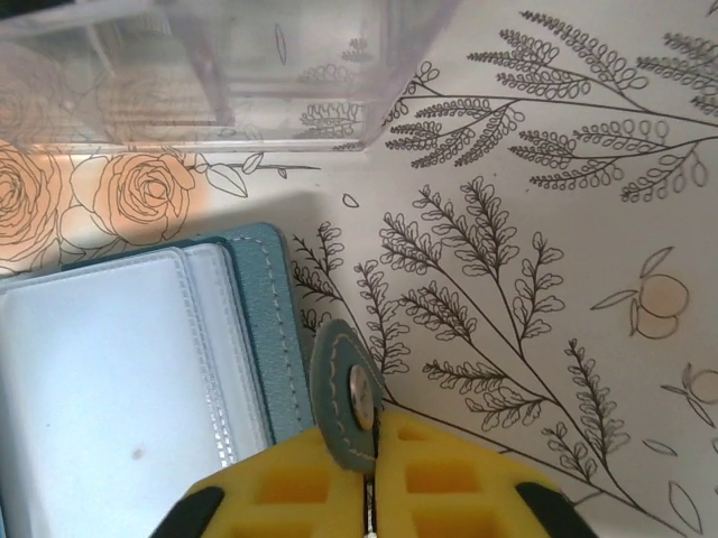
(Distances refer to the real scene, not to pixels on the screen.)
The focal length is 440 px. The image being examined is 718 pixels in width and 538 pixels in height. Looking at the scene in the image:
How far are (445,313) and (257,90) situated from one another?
68 mm

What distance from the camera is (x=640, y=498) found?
0.09 meters

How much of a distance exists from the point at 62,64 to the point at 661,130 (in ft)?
0.47

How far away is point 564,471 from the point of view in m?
0.09

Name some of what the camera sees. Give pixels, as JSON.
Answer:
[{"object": "clear plastic box", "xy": [224, 79]}]

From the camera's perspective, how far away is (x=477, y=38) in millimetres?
94

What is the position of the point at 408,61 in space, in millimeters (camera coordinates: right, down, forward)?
(10, -46, 97)

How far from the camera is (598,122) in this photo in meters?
0.09

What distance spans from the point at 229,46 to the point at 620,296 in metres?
0.10

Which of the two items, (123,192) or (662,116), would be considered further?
(123,192)

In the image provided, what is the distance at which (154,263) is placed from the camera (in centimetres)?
9.7

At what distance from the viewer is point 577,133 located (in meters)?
0.09

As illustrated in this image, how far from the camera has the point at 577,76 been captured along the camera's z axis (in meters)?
0.09

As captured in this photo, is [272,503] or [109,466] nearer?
[272,503]

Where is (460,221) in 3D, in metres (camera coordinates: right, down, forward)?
(0.022, -0.010, 0.096)

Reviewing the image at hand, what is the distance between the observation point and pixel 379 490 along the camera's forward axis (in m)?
0.06

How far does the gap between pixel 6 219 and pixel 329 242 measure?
90 mm

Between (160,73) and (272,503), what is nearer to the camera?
(272,503)
